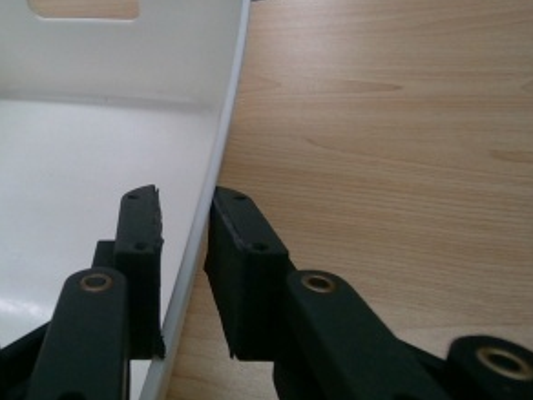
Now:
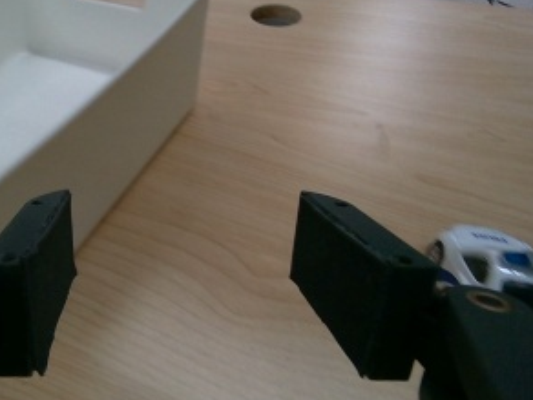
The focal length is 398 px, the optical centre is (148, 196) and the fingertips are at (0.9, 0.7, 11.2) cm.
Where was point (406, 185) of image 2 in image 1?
[485, 169]
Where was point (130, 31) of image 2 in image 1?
[124, 50]
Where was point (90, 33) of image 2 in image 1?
[67, 61]
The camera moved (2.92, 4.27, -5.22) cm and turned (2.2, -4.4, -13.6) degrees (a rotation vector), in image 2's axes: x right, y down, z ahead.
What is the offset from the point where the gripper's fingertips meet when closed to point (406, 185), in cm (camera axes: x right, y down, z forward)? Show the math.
In image 1: (485, 169)
Lens distortion: small
Corrected for the turn = (485, 169) rotated by (-2.2, 4.4, 13.6) degrees = (537, 273)
Shift in x = 537 − 406 = 131 px
Pixels from centre = 537 − 148 = 389 px
Depth = (focal length × move right − pixels from centre × move ahead) / shift = (398 × 2.92 − 389 × (-5.22)) / 131 = (1162.16 − (-2030.58)) / 131 = 3192.74 / 131 = 24.4 cm
Right of the camera = (x − centre x) × depth / focal length = (406 − 148) × 24.4 / 398 = 15.8 cm
Down from the camera = (y − centre y) × depth / focal length = (185 − 196) × 24.4 / 398 = -0.7 cm
Offset = (right, down, depth) − fingertips = (15.8, -0.7, 24.4) − (0.9, 0.7, 11.2) = (14.9, -1.4, 13.2) cm
If I closed now, would that point be between the fingertips? no
